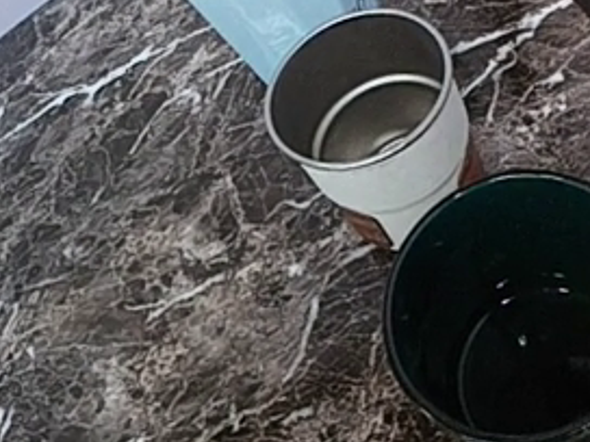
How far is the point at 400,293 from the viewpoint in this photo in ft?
0.784

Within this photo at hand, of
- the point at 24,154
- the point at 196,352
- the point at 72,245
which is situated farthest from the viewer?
the point at 24,154

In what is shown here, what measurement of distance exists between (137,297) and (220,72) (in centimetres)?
15.0

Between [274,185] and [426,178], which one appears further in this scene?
[274,185]

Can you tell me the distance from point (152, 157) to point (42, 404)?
159 millimetres

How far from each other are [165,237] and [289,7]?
151 mm

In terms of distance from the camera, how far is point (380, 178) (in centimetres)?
27.6

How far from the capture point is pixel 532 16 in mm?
371

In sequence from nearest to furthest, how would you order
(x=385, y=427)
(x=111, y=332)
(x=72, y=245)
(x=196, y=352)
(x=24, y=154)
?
(x=385, y=427), (x=196, y=352), (x=111, y=332), (x=72, y=245), (x=24, y=154)

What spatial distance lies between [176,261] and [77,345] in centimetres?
7.4

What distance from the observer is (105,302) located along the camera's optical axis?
15.74 inches

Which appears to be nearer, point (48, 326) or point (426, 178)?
point (426, 178)

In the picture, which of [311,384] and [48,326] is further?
[48,326]

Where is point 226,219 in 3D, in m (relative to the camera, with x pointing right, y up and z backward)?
(-0.036, 0.001, -0.392)

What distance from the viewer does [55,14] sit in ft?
1.883

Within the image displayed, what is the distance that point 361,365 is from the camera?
1.052ft

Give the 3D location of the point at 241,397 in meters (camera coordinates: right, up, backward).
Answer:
(-0.024, -0.081, -0.337)

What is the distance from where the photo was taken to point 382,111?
351 millimetres

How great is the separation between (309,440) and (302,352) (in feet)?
0.138

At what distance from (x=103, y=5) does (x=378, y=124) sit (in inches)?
11.43

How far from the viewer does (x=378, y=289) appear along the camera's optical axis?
1.099 feet

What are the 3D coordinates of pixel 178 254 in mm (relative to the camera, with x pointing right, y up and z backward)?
(-62, -18, -394)

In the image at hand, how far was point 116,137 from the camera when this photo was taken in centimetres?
46.3
